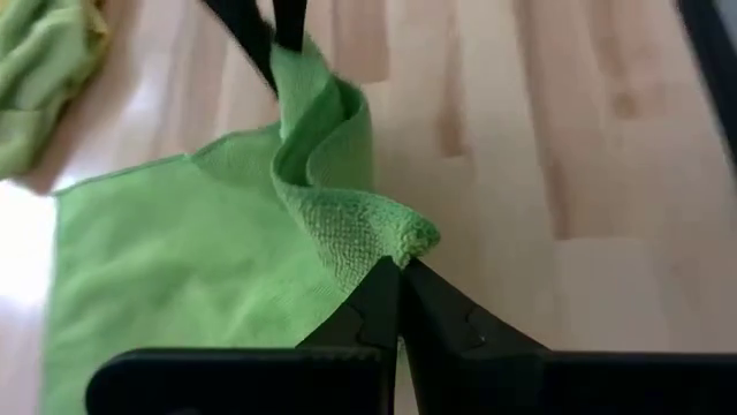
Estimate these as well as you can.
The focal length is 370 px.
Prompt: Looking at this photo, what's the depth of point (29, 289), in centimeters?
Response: ~27.1 centimeters

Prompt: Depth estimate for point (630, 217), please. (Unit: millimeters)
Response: ~213 millimeters

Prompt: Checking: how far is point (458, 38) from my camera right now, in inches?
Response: ~10.7 inches

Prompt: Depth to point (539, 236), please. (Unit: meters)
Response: ~0.220 meters

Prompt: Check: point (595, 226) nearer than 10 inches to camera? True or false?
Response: true

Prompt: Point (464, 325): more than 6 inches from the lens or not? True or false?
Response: false

